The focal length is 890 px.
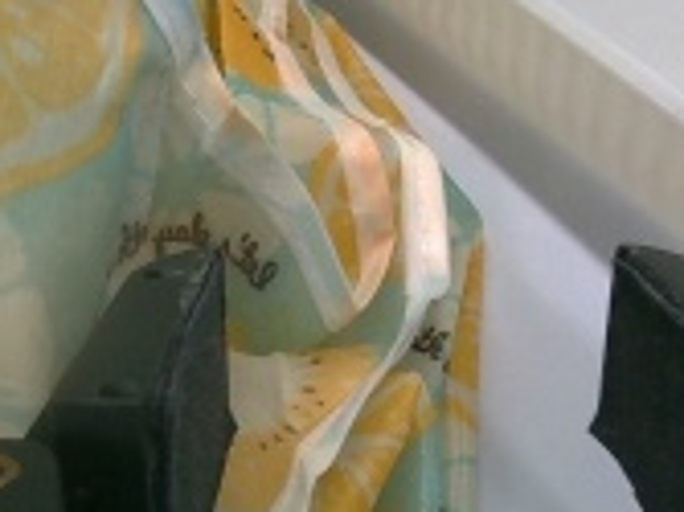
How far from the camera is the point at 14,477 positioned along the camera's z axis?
0.217 feet

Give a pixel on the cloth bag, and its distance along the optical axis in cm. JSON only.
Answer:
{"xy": [321, 370], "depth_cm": 13.2}

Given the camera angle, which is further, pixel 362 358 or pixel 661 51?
pixel 661 51

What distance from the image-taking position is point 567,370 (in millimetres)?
162

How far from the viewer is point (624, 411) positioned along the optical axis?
0.099 m

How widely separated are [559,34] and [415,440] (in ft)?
0.260

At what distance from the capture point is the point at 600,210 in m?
0.180

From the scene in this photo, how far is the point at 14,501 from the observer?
63 millimetres

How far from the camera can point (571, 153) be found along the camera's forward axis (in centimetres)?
18.7

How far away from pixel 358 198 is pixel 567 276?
0.052 m

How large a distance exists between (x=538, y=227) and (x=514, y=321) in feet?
0.074

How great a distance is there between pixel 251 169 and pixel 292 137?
1.8 cm

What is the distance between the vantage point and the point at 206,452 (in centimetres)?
8.6

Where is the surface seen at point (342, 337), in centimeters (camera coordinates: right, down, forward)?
(0.0, 1.3, 13.9)

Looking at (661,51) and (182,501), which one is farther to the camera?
(661,51)

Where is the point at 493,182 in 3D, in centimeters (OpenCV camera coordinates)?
(3.3, -1.6, 19.2)

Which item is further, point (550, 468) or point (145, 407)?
point (550, 468)

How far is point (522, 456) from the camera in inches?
6.11
